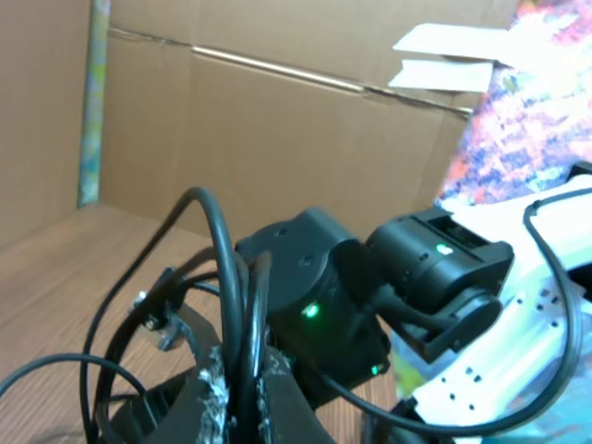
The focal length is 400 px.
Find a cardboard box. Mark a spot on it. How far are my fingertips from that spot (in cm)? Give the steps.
Where the fingertips would meet: pixel (246, 364), depth ≈ 9.5 cm
Cardboard box: pixel (250, 115), depth ≈ 89.4 cm
Ahead = object depth - fingertip depth = 89.4 - 9.5 = 79.9 cm
Right of the fingertips ≈ 0.2 cm
Down from the fingertips ≈ -27.3 cm
Total distance = √(ahead² + right² + down²) = √(79.9² + 0.2² + (-27.3)²) = 84.4 cm
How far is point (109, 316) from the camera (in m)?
0.69
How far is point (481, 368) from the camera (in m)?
0.39
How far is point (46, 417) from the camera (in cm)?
50.5
